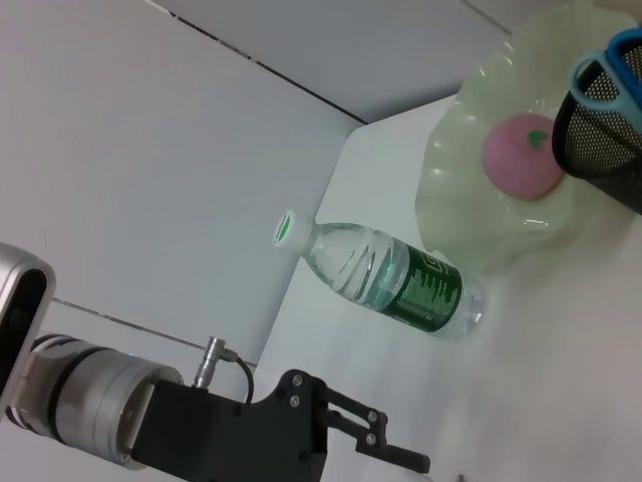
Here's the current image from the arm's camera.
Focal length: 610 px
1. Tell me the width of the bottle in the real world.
5.8 cm
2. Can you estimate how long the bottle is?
17.8 cm
